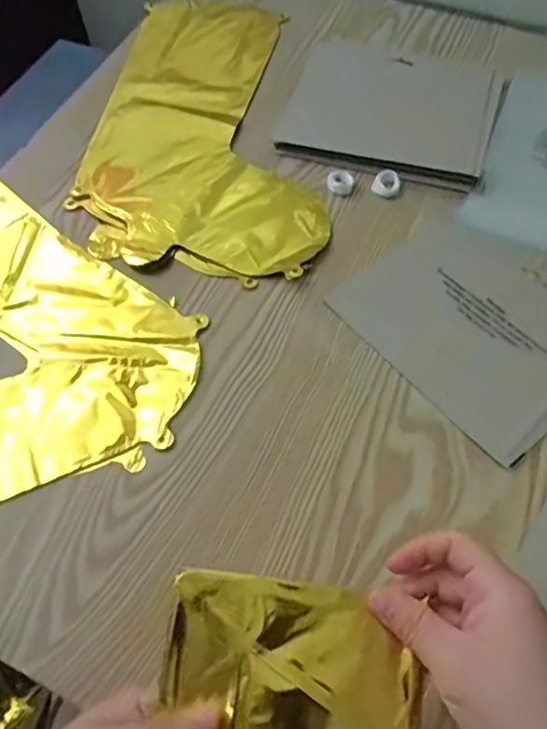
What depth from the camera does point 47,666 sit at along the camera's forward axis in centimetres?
35.2

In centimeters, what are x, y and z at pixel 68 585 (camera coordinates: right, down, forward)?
(-13.2, 14.3, 37.6)

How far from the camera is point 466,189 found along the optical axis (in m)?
0.549

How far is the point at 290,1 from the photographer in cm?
72.9

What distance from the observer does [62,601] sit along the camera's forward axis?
0.371 metres

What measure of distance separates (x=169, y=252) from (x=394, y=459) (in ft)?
0.872

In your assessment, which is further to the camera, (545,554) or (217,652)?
(545,554)

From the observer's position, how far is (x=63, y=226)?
54.6 centimetres

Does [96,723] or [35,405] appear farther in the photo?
[35,405]

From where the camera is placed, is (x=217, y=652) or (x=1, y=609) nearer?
(x=217, y=652)

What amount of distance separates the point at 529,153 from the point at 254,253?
28.7 cm

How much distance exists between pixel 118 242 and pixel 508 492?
38.1 centimetres

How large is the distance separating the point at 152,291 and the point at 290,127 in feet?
0.788

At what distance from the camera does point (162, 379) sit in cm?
45.1

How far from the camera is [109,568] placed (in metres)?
0.382

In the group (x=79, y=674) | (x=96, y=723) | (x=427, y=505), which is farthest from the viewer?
(x=427, y=505)

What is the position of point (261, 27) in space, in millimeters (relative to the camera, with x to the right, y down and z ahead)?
(-14, -405, 701)

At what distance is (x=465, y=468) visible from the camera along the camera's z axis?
41.3 cm

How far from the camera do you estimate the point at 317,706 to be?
277 millimetres

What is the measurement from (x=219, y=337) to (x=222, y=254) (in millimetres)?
88

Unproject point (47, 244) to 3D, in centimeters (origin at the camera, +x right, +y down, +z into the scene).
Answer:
(-20.7, -11.0, 52.9)

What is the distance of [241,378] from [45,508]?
6.66 inches

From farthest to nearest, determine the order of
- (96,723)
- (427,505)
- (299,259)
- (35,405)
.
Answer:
(299,259), (35,405), (427,505), (96,723)
